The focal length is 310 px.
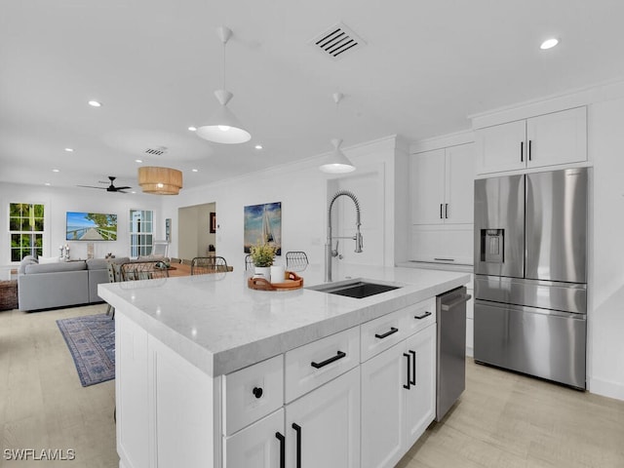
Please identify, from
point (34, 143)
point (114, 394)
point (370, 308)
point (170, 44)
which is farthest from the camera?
point (34, 143)

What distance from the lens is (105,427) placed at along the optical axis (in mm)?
2016

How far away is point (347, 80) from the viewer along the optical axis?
2502 millimetres

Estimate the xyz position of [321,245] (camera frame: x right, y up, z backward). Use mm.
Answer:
(147, -178, -4863)

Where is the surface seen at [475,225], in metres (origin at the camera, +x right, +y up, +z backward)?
(1.67, 0.08, -3.13)

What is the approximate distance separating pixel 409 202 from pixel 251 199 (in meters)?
3.30

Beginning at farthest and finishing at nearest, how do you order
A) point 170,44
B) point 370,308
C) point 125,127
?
point 125,127 > point 170,44 > point 370,308

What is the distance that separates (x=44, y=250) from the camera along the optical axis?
7.88 meters

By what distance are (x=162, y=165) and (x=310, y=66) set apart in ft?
14.0

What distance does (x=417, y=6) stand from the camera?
168 centimetres

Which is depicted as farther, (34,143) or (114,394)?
(34,143)

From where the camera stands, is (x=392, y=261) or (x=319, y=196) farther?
(x=319, y=196)

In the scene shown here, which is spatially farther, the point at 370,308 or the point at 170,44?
the point at 170,44

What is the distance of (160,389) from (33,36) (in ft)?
7.56

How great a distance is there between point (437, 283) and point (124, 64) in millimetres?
2672

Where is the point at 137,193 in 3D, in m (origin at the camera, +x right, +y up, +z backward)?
(-5.14, 1.19, -9.05)

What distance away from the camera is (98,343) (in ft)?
11.5

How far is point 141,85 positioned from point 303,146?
2.26 metres

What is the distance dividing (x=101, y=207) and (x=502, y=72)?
9.79 metres

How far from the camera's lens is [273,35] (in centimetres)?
192

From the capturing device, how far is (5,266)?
7359 mm

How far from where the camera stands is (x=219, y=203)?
281 inches

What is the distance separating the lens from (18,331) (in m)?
3.93
